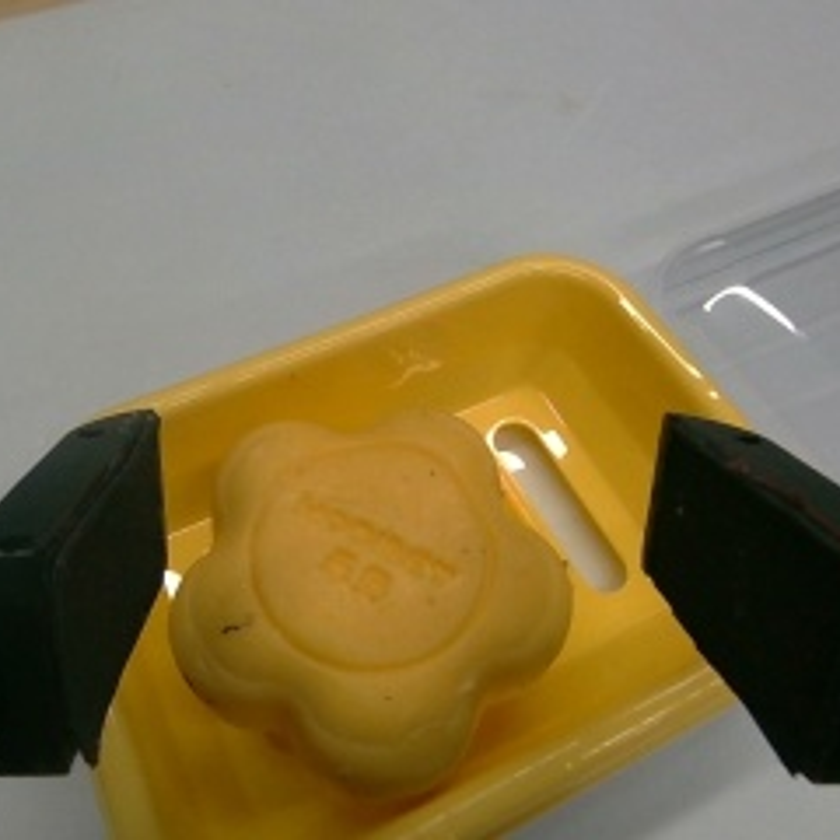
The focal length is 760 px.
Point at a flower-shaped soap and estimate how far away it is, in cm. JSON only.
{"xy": [372, 603], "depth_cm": 11.4}
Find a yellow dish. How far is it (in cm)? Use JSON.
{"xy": [530, 348], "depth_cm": 17.2}
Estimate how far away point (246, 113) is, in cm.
24.1
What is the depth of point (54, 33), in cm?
26.2
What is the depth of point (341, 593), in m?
0.115
